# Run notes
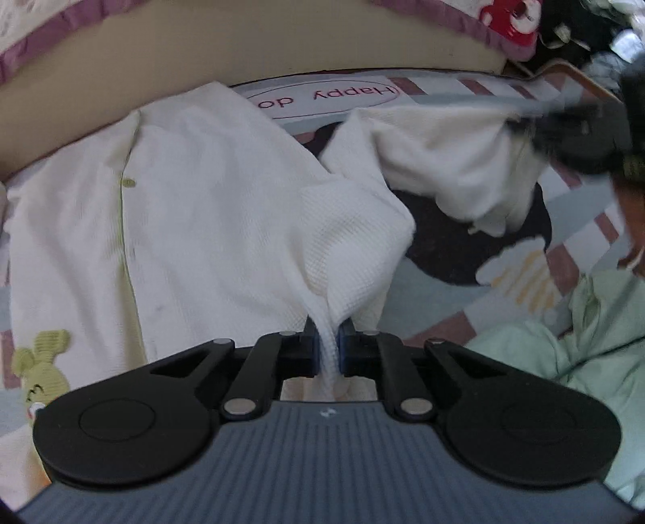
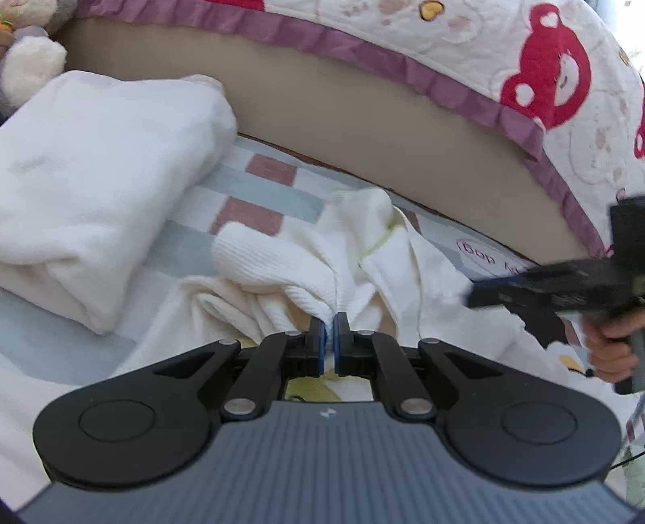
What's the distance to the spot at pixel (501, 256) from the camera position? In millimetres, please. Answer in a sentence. The spot at pixel (501, 256) has a depth from the camera of 523 millimeters.
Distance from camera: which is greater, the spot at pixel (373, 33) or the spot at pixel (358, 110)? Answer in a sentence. Between the spot at pixel (373, 33) and the spot at pixel (358, 110), the more distant from the lens is the spot at pixel (358, 110).
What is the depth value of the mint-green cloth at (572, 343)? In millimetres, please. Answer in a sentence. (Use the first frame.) The distance between the lens and the mint-green cloth at (572, 343) is 198 millimeters.
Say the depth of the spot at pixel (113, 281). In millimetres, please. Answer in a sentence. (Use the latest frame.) The distance between the camera and the spot at pixel (113, 281) comes out to 171 millimeters.
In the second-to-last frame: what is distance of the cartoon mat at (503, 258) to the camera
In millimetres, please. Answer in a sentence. The distance between the camera and the cartoon mat at (503, 258) comes out to 274 millimeters.
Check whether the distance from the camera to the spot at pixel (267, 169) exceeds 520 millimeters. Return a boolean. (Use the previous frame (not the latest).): false
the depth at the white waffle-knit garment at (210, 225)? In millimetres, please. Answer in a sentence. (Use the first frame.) The range from the camera to the white waffle-knit garment at (210, 225) is 258 millimeters.
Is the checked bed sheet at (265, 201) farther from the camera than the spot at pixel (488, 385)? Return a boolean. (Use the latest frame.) true
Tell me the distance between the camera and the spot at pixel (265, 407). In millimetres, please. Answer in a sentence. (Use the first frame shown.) The camera is separated from the spot at pixel (265, 407) by 62 millimeters.
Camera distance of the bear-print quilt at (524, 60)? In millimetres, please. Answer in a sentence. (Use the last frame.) Measured from the camera, the bear-print quilt at (524, 60) is 319 millimeters away.
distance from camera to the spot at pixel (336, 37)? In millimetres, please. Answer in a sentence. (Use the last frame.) The estimated depth of the spot at pixel (336, 37) from the camera is 337 millimeters.
